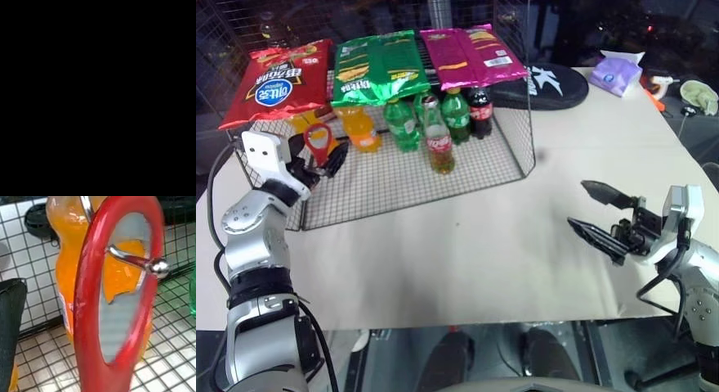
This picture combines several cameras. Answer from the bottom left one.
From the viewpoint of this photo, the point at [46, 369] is 10.7 in away.
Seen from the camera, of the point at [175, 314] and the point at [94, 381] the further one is the point at [175, 314].
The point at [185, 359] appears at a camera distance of 10.2 in.
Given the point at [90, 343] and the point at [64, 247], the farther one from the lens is the point at [64, 247].
